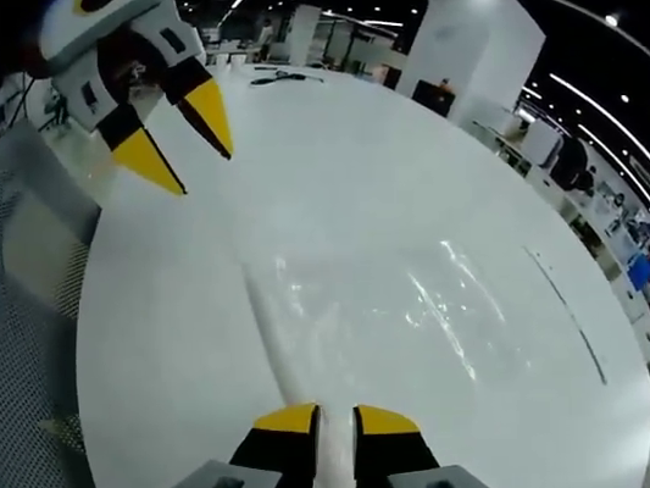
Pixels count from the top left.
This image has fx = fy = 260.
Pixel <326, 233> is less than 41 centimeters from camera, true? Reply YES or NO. YES.
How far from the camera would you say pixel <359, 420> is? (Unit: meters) 0.080
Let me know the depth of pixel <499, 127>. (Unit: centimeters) 196.5
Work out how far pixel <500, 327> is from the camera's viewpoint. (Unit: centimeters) 20.6
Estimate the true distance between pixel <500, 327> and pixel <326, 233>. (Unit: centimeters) 20.1
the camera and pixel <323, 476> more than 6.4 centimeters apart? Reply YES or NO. YES.
